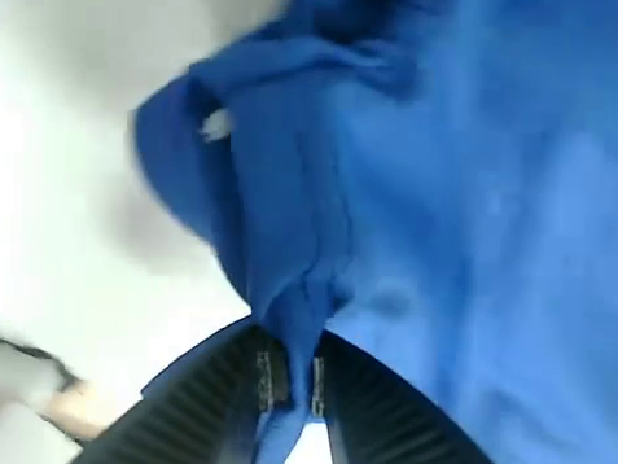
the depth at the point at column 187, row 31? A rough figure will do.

13 cm

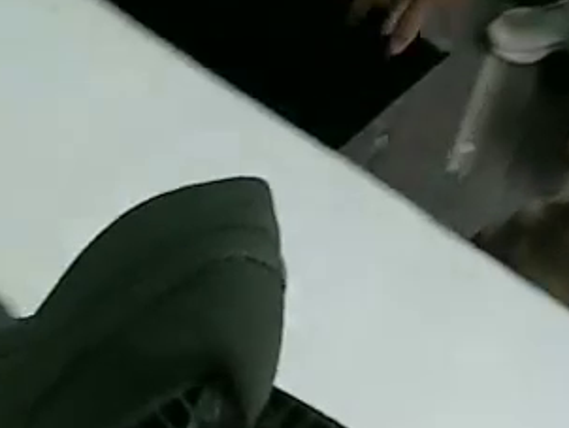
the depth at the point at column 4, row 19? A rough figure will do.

39 cm

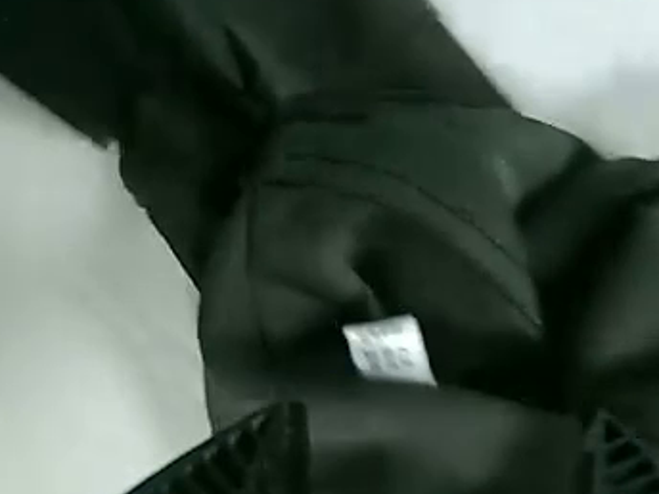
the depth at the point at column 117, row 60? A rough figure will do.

20 cm

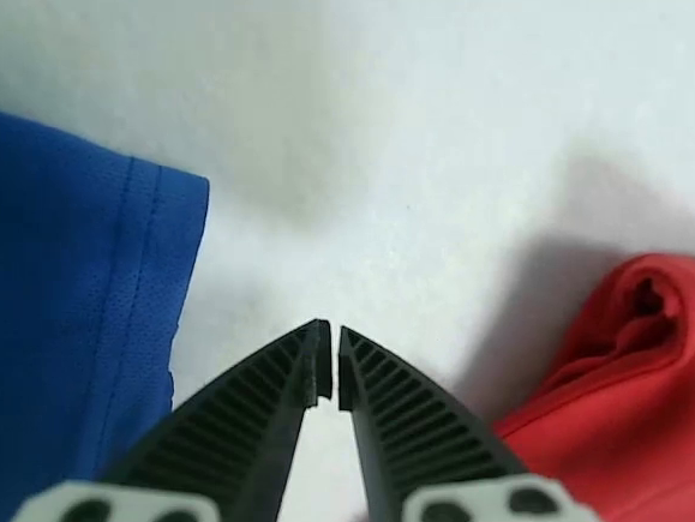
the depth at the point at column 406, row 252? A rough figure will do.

14 cm

